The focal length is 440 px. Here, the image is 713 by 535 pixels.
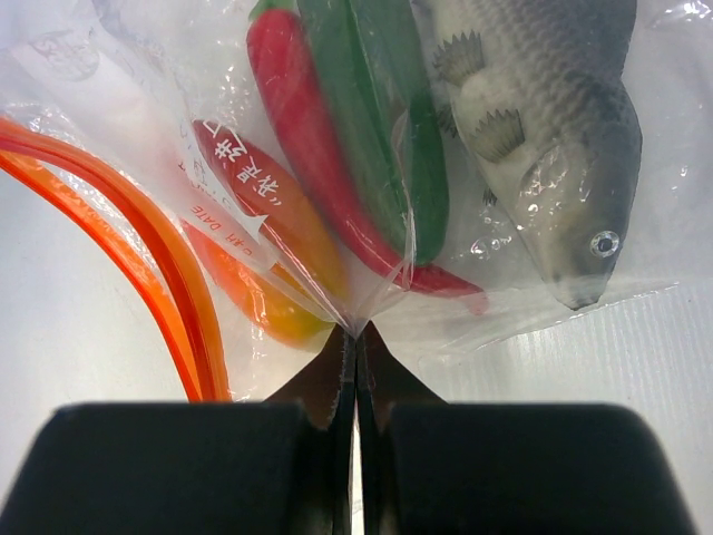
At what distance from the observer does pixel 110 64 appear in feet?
0.76

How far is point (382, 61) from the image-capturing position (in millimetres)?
179

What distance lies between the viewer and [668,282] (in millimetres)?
178

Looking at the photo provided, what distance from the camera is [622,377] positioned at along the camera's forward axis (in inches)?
7.33

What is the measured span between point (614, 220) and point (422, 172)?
7.3 cm

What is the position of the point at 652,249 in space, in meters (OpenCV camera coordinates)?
(0.119, -0.009, 0.176)

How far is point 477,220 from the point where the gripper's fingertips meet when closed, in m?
0.07

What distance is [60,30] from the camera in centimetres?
24.0

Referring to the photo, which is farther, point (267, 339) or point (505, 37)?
point (267, 339)

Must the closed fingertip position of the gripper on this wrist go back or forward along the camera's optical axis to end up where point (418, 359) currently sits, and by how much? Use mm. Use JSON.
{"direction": "forward", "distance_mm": 58}

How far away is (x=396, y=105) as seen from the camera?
0.587 feet

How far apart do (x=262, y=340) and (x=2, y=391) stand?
19.6 cm

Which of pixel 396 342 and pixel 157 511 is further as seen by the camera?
pixel 396 342

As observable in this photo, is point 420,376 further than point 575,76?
Yes

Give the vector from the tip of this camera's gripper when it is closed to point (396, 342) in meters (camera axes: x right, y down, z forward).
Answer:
(0.018, 0.014, 0.058)

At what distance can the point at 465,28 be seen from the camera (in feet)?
0.56

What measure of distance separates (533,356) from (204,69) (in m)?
0.21

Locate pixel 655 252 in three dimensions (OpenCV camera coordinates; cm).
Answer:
(12.1, -0.8, 17.7)

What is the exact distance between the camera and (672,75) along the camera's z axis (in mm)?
168

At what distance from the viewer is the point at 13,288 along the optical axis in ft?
0.89

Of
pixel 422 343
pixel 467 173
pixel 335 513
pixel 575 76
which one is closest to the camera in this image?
pixel 335 513

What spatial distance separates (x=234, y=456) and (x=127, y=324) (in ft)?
0.83

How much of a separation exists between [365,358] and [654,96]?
15.6 centimetres

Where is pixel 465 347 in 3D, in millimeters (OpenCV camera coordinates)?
(48, 35, 202)

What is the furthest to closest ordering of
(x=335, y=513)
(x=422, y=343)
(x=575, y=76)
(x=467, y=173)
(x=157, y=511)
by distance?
1. (x=422, y=343)
2. (x=467, y=173)
3. (x=575, y=76)
4. (x=335, y=513)
5. (x=157, y=511)

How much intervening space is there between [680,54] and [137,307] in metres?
0.28

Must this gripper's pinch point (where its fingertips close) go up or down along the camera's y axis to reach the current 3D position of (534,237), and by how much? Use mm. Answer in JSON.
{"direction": "up", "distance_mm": 32}
